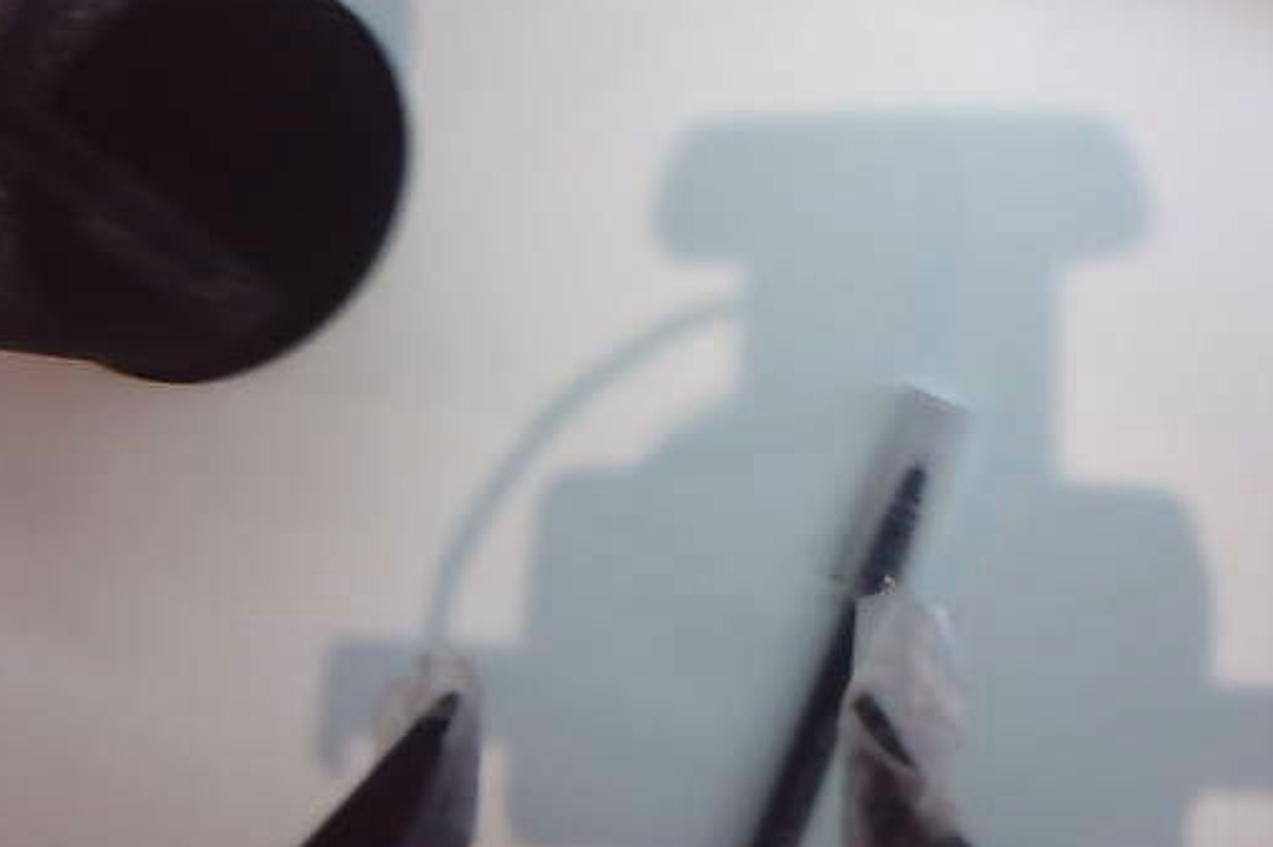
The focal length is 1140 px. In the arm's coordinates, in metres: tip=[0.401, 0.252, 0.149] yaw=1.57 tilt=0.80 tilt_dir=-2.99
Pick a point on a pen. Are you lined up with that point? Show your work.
Pen: at (817, 709)
Going straight down, the gripper lands at: (818, 630)
Offset right in the picture ≈ 0.000 m
Offset up in the picture ≈ -0.012 m
Picture right, in the arm's axes = (cos(yaw), sin(yaw)) = (cos(1.57), sin(1.57)) = (0.001, 1.000)
Picture up, in the arm's axes = (-sin(yaw), cos(yaw)) = (-1.000, 0.001)
Move = offset right × picture right + offset up × picture up = 0.000 × (0.001, 1.000) + (-0.012) × (-1.000, 0.001) = (0.012, 0.000) m
Target = tip + move = (0.401, 0.252) + (0.012, 0.000) = (0.413, 0.252) m
Length of the move = √(0.012² + 0.000²) = 0.012 m
Lined up (within 0.02 m)? 0.012 < 0.02, so yes
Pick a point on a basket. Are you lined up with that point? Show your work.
Basket: at (149, 149)
Going straight down, the gripper lands at: (818, 630)
Offset right in the picture ≈ -0.085 m
Offset up in the picture ≈ 0.066 m
Picture right, in the arm's axes = (cos(yaw), sin(yaw)) = (cos(1.57), sin(1.57)) = (0.001, 1.000)
Picture up, in the arm's axes = (-sin(yaw), cos(yaw)) = (-1.000, 0.001)
Move = offset right × picture right + offset up × picture up = -0.085 × (0.001, 1.000) + 0.066 × (-1.000, 0.001) = (-0.066, -0.085) m
Target = tip + move = (0.401, 0.252) + (-0.066, -0.085) = (0.335, 0.167) m
Length of the move = √((-0.066)² + (-0.085)²) = 0.108 m
Lined up (within 0.02 m)? 0.108 ≥ 0.02, so no
